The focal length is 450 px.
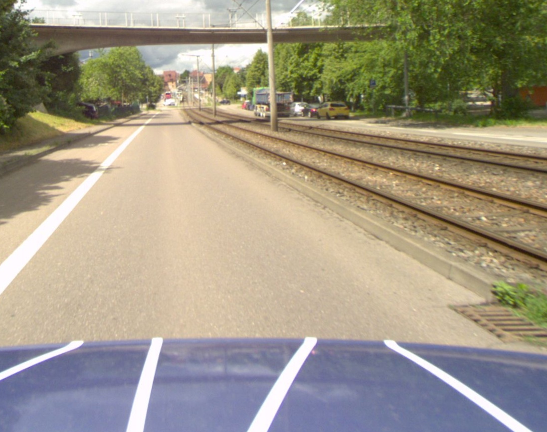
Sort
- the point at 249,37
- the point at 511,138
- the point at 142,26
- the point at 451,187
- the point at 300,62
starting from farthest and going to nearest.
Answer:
the point at 300,62 → the point at 249,37 → the point at 142,26 → the point at 511,138 → the point at 451,187

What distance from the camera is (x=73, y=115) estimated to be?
34.7 meters

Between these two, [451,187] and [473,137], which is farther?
[473,137]

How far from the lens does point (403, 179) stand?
10.3m

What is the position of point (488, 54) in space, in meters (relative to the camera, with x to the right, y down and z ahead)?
(11.12, -8.79, 26.57)

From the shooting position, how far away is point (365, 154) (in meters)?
14.9

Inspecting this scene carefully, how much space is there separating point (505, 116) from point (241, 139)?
15995 millimetres

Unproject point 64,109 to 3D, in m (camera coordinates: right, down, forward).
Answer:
(-18.25, -8.79, 36.09)

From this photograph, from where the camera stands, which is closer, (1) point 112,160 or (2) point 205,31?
(1) point 112,160

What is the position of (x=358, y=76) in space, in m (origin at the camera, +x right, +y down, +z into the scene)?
(7.56, -12.92, 43.82)

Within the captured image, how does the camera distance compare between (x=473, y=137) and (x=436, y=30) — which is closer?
(x=473, y=137)

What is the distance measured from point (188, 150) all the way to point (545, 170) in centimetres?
1014

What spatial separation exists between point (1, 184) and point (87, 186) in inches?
83.0

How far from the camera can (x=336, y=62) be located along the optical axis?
44.9 meters

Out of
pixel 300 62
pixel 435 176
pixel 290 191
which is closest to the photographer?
pixel 290 191

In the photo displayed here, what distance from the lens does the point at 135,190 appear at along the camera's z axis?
888 cm

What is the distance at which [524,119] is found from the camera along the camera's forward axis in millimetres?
27645

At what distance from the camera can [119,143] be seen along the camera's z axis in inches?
771

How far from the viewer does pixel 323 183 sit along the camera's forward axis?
1035 cm

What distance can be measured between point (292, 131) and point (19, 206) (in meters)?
19.3

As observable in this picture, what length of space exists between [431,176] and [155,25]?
1210 inches

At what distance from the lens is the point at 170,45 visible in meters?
34.4

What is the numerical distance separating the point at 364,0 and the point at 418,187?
64.5 feet
